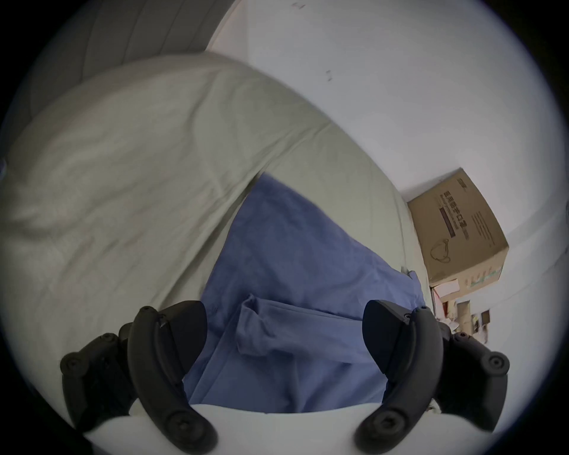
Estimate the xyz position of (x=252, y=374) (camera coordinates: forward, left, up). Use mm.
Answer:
(117, 30, -137)

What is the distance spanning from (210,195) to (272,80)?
67.1 cm

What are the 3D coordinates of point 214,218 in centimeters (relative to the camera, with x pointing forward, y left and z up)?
(17.3, 7.7, 1.1)

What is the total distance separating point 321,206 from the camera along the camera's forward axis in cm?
29.5

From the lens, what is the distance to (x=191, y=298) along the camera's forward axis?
12.9 centimetres

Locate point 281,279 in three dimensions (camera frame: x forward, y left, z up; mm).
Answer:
(182, 3, -57)

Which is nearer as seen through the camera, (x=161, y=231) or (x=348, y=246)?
(x=161, y=231)

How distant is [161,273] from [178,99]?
301 millimetres

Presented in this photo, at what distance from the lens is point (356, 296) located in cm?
23.9

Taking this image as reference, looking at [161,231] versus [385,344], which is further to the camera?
[161,231]

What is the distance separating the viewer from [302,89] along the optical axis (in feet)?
2.026

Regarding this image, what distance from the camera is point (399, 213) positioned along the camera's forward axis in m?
0.655

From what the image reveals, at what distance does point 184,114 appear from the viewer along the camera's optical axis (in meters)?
0.203

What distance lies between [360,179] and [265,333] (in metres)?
0.509

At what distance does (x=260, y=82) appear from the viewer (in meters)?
0.435

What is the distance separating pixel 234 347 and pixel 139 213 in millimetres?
158

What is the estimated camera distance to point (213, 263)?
15.5 cm

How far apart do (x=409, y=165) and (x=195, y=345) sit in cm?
114.3

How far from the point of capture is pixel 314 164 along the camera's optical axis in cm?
34.9

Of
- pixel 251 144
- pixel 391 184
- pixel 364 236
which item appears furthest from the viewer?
pixel 391 184

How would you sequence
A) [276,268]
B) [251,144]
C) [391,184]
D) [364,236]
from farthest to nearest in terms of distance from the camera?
[391,184]
[364,236]
[251,144]
[276,268]

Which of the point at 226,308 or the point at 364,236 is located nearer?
the point at 226,308

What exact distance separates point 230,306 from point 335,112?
0.889 m
